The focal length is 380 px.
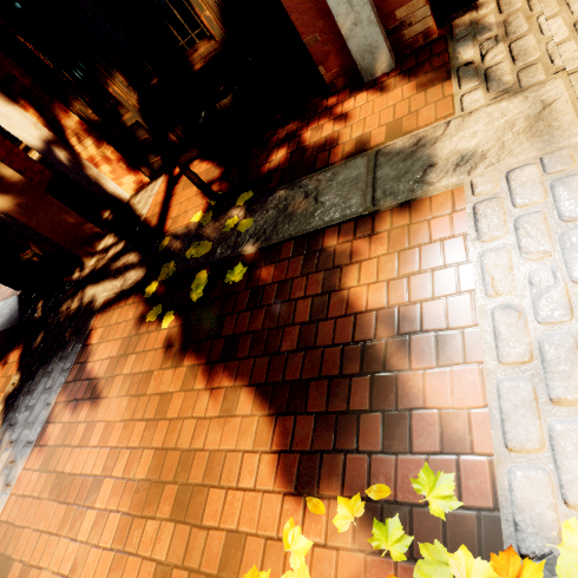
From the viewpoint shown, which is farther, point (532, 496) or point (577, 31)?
point (577, 31)

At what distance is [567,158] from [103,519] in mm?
3462

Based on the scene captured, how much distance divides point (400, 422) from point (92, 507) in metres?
2.23

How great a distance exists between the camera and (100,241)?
210 inches

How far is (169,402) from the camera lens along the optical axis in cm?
273

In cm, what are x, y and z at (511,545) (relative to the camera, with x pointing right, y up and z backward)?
(76, -87, -120)

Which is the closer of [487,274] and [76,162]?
[487,274]

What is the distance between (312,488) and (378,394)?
545mm

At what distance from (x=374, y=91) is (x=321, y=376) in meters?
2.65

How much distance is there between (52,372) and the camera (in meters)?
4.02

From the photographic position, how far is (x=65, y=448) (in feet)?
10.4

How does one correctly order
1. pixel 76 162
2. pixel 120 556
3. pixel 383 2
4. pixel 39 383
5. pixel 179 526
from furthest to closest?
pixel 76 162 > pixel 39 383 > pixel 383 2 > pixel 120 556 > pixel 179 526

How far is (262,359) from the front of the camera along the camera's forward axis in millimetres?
2405

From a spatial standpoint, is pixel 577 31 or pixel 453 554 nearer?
pixel 453 554

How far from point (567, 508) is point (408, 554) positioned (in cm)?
60

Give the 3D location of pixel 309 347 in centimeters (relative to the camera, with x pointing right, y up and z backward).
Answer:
(13, -35, -224)

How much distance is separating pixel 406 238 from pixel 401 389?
937mm

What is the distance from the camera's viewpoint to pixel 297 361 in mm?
2223

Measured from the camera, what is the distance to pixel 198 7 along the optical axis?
11.7ft

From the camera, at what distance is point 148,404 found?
2.86 metres

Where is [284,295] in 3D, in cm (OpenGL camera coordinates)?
(-2, -5, -261)

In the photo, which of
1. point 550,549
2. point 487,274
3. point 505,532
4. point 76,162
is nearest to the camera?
point 550,549

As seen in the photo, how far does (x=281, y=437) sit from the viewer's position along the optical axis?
2.01 m
